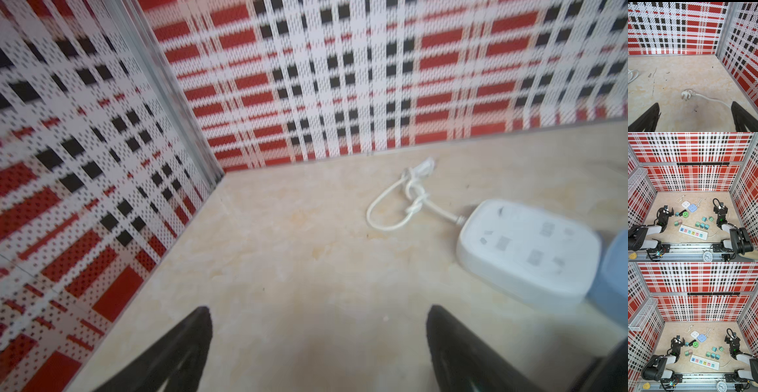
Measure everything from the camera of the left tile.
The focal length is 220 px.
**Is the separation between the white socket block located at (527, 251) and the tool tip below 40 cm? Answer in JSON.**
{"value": true}

